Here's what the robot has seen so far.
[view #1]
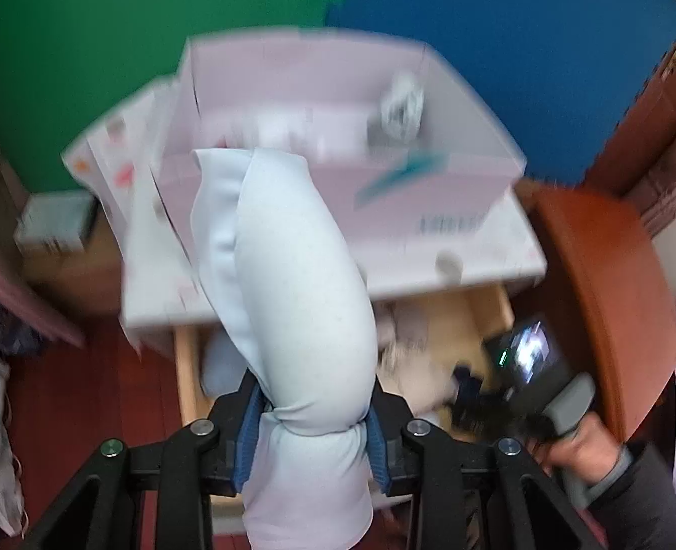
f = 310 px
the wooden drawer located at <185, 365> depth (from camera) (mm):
277
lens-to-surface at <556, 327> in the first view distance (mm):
404
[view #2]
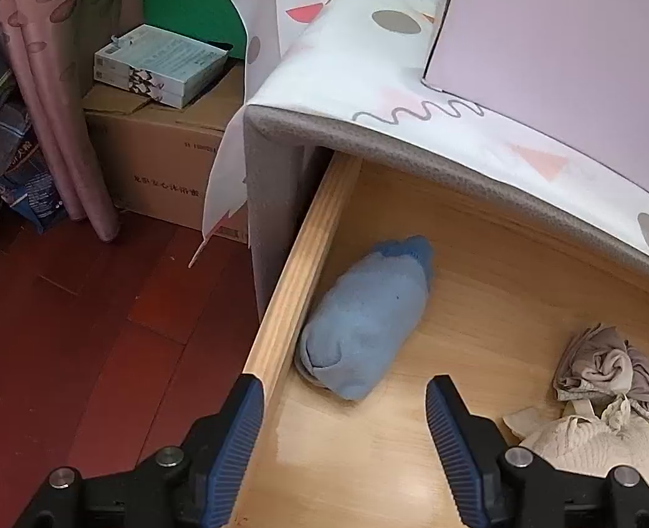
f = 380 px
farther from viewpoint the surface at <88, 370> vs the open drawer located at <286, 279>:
surface at <88, 370>
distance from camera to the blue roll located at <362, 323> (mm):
198
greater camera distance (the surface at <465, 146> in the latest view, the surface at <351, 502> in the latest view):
surface at <351, 502> in the latest view
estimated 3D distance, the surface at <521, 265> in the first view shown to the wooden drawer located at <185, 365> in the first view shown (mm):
402
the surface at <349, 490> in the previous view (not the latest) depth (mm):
89
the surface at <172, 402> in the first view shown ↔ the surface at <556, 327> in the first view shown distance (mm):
778
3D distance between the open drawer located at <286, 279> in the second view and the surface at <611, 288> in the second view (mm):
320
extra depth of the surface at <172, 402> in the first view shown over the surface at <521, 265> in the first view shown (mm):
245
